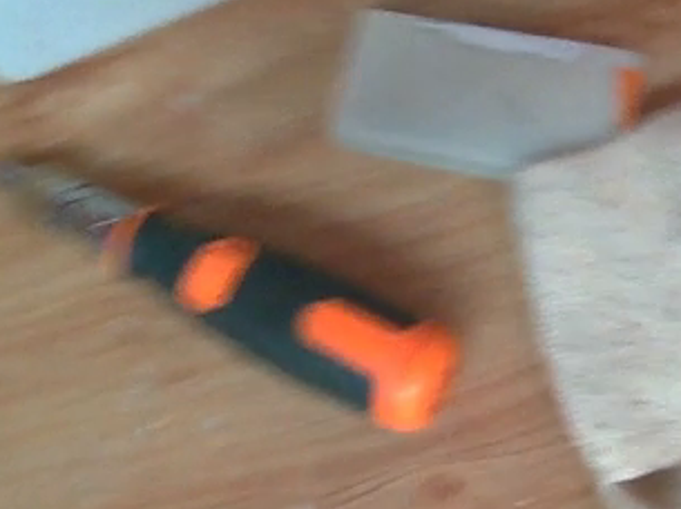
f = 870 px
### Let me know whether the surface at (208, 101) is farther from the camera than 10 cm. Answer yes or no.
yes

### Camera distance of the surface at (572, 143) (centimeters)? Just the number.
27

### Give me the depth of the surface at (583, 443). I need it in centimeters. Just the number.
25

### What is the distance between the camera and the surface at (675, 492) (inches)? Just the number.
9

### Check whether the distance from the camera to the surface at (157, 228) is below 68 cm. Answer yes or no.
yes

